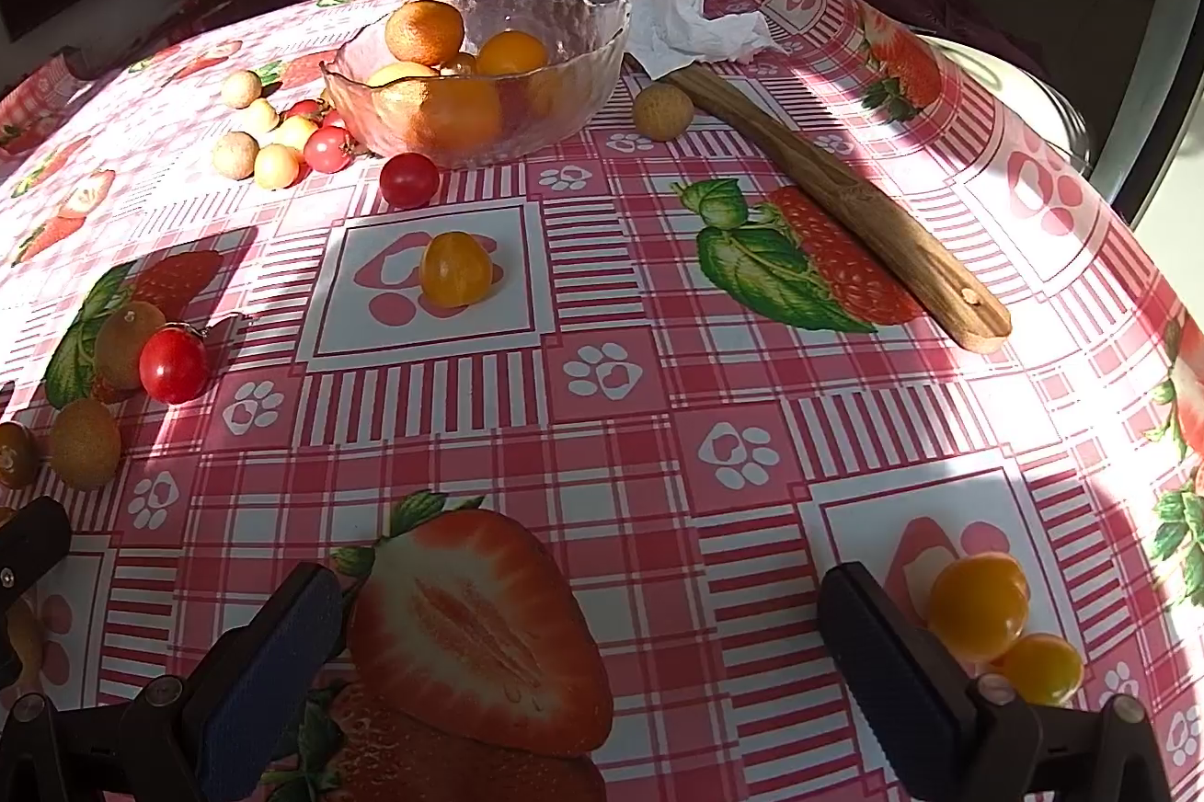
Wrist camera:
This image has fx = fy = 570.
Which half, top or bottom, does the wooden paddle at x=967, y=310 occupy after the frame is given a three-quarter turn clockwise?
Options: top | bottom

top

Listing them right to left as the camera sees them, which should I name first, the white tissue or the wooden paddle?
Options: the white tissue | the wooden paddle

the wooden paddle

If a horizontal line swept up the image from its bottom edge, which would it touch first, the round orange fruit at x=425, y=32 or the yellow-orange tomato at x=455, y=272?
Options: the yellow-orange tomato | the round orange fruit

the yellow-orange tomato

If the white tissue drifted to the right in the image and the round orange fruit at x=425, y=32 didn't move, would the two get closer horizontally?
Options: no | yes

no

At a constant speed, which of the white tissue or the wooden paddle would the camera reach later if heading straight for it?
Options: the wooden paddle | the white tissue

the white tissue

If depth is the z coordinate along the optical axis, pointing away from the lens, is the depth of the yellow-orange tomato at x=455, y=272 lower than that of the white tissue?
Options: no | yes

yes

